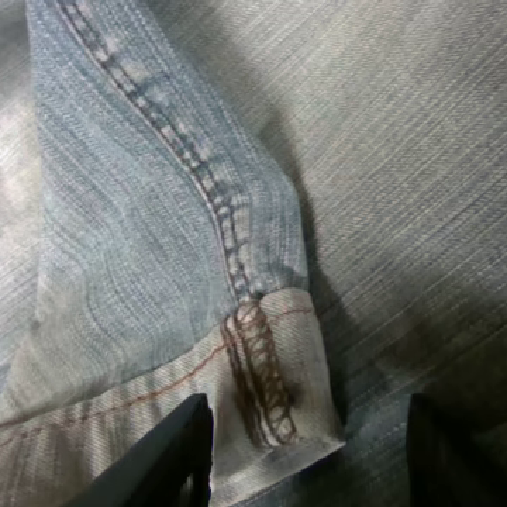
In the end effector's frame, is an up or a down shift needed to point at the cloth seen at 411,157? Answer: up
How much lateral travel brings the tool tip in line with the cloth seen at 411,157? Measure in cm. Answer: right by 2.2
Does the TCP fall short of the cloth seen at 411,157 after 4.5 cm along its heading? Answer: Nope.
